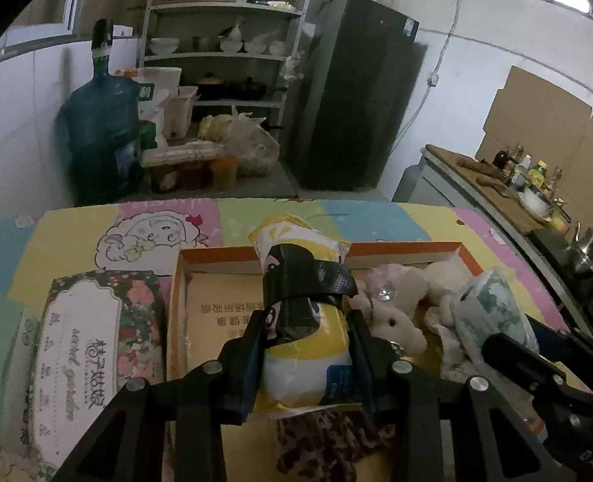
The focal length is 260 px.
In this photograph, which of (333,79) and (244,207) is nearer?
(244,207)

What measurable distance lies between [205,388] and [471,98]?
1.81 meters

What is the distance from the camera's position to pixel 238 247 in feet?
0.65

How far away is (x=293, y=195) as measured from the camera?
0.88 metres

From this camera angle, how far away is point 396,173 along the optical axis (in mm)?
1948

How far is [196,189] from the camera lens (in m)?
0.82

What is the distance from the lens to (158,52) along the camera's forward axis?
1148 mm

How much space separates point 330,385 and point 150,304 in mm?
106

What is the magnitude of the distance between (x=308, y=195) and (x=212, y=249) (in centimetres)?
179.9

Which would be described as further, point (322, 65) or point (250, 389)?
point (322, 65)

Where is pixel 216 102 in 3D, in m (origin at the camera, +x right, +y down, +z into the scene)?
(-0.527, -0.904, 1.486)

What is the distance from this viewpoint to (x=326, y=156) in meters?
1.82

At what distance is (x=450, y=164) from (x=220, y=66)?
5.310ft

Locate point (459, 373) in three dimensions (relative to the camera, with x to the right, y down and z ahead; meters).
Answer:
(0.122, 0.100, 0.152)

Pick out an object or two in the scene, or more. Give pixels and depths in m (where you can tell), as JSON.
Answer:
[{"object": "yellow pouch", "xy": [300, 293], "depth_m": 0.105}, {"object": "plush bear", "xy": [397, 318], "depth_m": 0.156}, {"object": "leopard-print cloth", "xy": [324, 451]}, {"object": "floral box", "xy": [93, 335], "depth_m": 0.096}]

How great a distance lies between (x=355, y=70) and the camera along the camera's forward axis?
4.633 ft

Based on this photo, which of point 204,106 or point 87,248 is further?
point 204,106

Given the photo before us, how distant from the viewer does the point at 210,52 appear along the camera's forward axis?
131.2 cm
